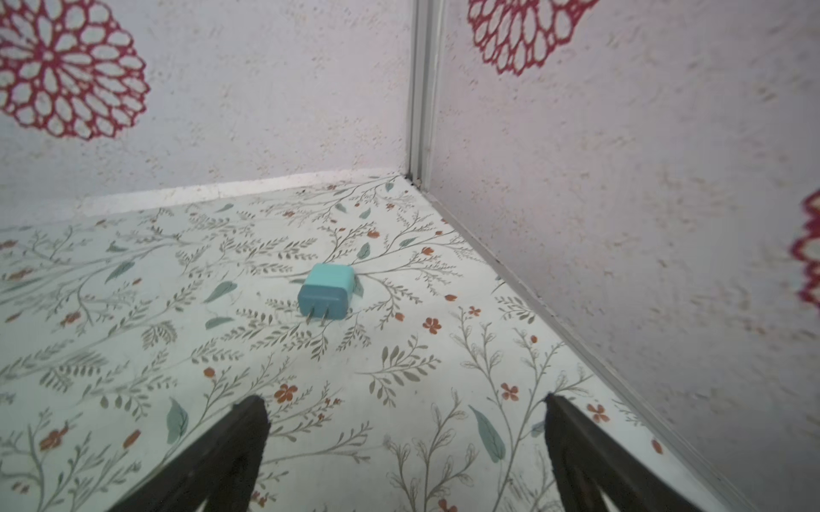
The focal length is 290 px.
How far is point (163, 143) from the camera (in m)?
0.41
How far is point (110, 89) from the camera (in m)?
0.36
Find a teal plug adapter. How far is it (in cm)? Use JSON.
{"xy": [327, 291], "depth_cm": 25.4}
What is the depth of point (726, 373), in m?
0.21
